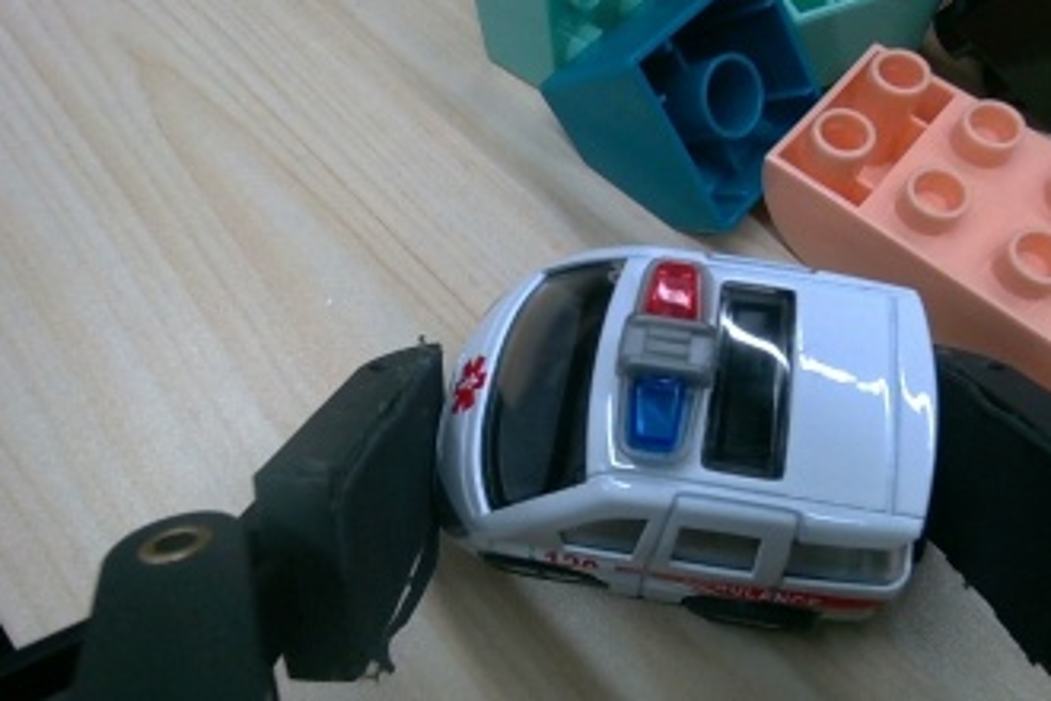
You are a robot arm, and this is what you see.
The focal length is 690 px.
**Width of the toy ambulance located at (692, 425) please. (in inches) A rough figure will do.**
That'd be about 2 in.

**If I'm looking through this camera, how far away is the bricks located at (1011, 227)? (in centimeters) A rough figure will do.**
That's 10 cm.

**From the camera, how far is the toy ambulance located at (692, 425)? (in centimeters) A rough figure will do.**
Roughly 7 cm from the viewpoint.

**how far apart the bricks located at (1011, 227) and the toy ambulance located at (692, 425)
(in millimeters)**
62 mm

